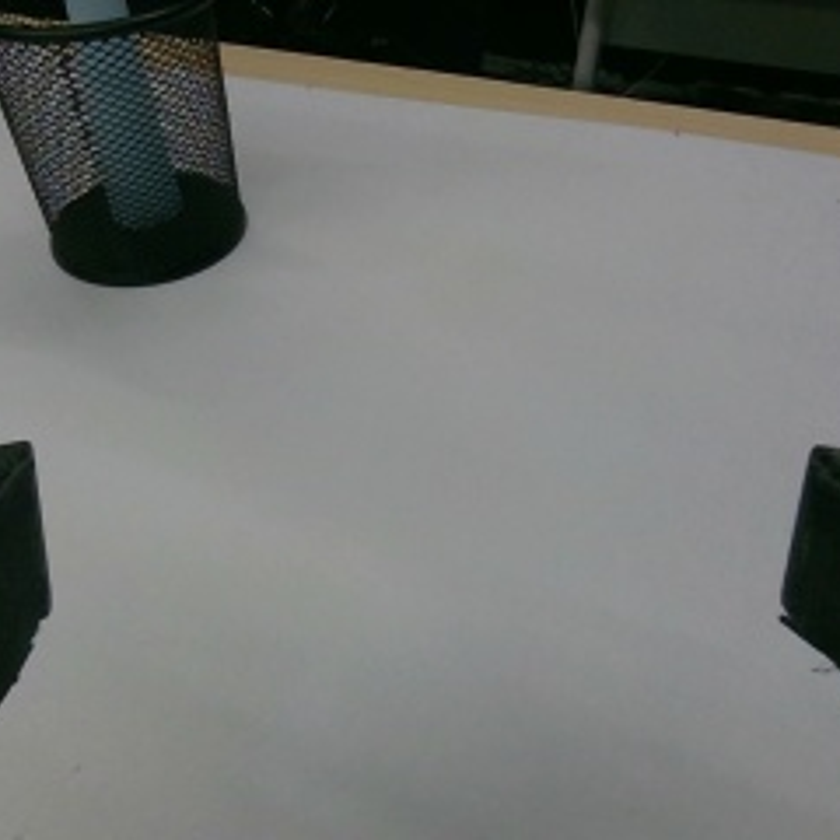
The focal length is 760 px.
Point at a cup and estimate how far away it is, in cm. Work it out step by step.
Position in the image: (131, 166)
Edges: (18, 148), (225, 118)
Span in pixels = √((225 − 18)² + (148 − 118)²) = 209 px
Actual span ≈ 7.4 cm
Distance from the camera = focal length × actual span / span in pixels = 760 × 7.4 / 209 = 26.9 cm
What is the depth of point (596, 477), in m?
0.223
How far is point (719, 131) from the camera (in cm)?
42.4
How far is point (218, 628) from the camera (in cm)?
19.3
